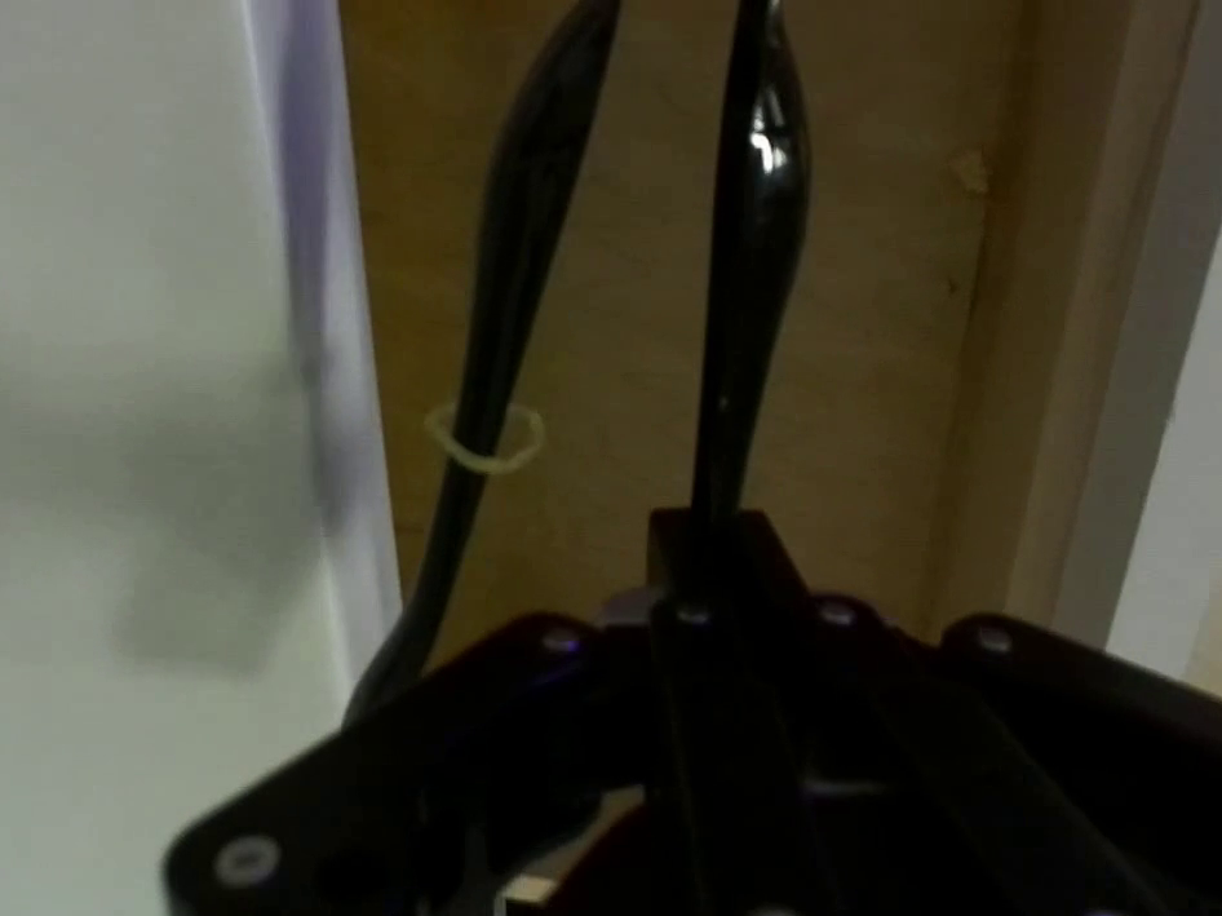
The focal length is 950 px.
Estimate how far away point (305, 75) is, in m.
0.18
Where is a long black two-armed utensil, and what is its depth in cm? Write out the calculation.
Position in the image: (760, 217)
Endpoints: (710, 264), (794, 270)
Apparent size = sqrt((794 - 710)^2 + (270 - 264)^2) = 84 px
Real size ≈ 1.2 cm
Depth = focal length * real size / apparent size = 950 * 1.2 / 84 = 13.6 cm
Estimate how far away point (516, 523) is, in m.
0.38
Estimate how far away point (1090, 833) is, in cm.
7.9
